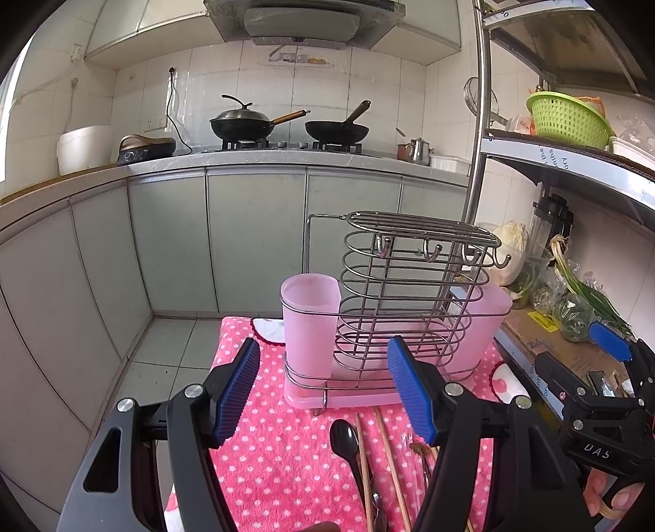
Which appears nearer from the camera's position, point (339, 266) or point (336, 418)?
point (336, 418)

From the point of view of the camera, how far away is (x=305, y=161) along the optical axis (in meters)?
0.867

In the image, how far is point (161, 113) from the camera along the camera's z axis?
1.051m

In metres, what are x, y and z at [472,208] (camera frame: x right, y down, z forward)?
(0.377, -0.176, 0.553)

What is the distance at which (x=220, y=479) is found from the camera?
18.8 centimetres

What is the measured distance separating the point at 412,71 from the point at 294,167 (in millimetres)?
1180

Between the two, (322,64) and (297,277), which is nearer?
(297,277)

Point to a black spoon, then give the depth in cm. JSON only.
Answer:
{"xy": [346, 444], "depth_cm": 24.4}

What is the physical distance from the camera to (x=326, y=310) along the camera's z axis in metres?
0.229

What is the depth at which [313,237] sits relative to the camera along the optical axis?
102.2 centimetres

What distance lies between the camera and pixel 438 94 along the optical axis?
1108 mm

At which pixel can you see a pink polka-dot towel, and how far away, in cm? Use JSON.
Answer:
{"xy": [278, 450], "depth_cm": 23.6}

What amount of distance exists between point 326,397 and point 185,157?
3.091 ft

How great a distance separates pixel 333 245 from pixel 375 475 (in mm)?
911

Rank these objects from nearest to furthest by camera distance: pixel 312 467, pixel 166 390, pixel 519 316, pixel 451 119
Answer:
pixel 312 467
pixel 519 316
pixel 166 390
pixel 451 119

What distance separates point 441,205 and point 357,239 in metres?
0.427

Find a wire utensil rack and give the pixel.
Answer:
[414, 295]

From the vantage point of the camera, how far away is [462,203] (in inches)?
41.01

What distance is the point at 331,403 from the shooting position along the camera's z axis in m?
0.274

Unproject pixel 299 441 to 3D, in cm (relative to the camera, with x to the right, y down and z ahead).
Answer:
(-3.0, 19.3, 25.1)
